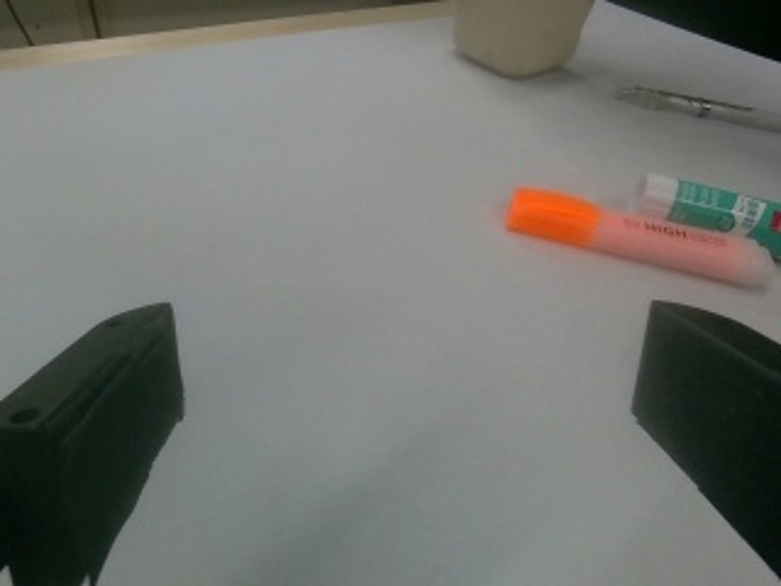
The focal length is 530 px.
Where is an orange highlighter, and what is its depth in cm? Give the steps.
Location: (555, 216)
Edges: (510, 205), (773, 269)
Size in pixels = √((773 - 510)² + (269 - 205)²) = 271 px
Actual size ≈ 12.0 cm
Distance = focal length × actual size / size in pixels = 530 × 12.0 / 271 = 23.5 cm
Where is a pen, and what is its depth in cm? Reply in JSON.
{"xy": [647, 98], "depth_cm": 39.3}
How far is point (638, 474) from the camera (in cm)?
16.9
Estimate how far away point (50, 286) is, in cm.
20.7
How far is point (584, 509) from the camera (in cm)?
15.9
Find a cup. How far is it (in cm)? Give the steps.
Location: (516, 35)
Edges: (455, 39), (577, 39)
Size in pixels = 577 - 455 = 122 px
Actual size ≈ 9.2 cm
Distance = focal length × actual size / size in pixels = 530 × 9.2 / 122 = 40.0 cm
